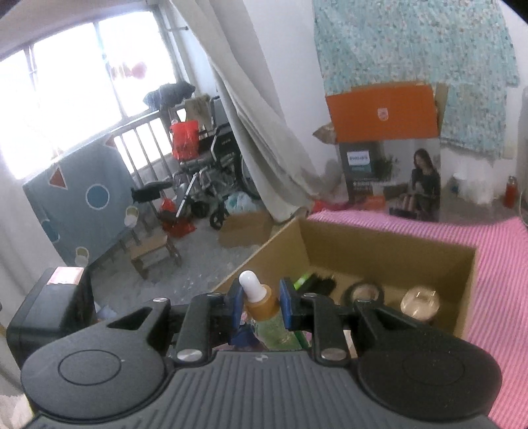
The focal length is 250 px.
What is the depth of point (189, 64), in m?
2.156
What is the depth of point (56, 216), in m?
1.455
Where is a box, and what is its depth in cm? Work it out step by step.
Position in the image: (243, 228)
Endpoints: (219, 232), (272, 226)
Apparent size = √((272 − 219)² + (232 − 226)²) = 53 px
Physical size ≈ 33.3 cm
Distance = focal length × physical size ÷ apparent size = 250 × 33.3 ÷ 53 = 157.1 cm
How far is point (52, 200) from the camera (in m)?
1.415
